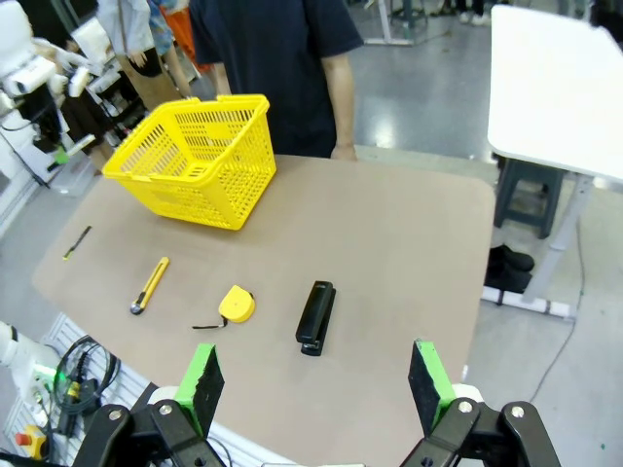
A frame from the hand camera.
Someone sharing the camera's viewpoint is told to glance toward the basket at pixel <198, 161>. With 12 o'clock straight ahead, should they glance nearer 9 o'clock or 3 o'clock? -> 9 o'clock
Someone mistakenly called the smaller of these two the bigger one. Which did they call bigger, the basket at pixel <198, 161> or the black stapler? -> the black stapler
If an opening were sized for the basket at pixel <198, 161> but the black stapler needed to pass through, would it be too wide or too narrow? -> too wide
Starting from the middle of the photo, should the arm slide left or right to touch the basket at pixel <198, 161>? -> left
